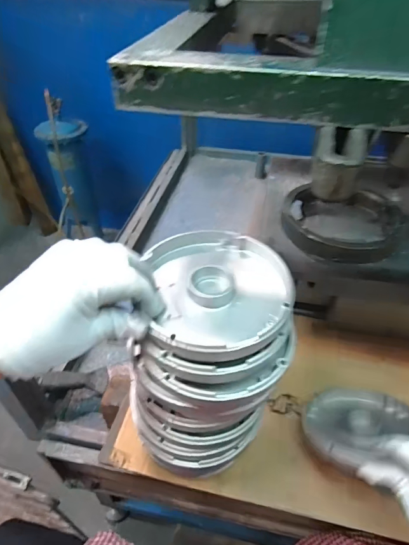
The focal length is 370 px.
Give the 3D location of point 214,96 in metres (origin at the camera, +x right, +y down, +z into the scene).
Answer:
(0.008, -0.131, 0.272)

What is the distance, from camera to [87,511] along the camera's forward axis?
1.084 meters

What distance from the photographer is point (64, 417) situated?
637mm

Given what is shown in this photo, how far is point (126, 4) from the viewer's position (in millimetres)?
1466

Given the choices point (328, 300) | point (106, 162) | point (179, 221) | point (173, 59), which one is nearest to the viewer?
point (173, 59)

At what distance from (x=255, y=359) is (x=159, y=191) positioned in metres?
0.912

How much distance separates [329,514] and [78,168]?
1.579 m

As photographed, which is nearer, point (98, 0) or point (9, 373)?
point (9, 373)

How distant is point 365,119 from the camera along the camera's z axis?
26.2 cm

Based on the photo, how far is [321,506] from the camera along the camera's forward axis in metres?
0.422

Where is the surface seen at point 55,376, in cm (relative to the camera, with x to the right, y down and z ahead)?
(-26.1, 18.2, 64.0)

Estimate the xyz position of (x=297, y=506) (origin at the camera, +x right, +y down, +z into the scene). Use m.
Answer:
(0.107, 0.269, 0.420)

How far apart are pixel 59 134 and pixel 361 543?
155.7 centimetres

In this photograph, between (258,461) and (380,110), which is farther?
(258,461)

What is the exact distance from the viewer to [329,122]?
0.878 feet

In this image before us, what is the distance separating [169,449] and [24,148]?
1841 millimetres

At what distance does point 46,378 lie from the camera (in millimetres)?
630

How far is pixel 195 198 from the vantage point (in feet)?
3.738

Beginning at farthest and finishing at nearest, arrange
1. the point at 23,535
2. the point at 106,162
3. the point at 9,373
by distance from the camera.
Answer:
the point at 106,162, the point at 23,535, the point at 9,373

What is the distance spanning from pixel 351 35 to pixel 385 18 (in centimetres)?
2.2

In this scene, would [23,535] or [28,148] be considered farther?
[28,148]

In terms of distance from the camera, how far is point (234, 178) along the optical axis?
1.209m

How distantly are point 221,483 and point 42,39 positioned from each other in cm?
176.9
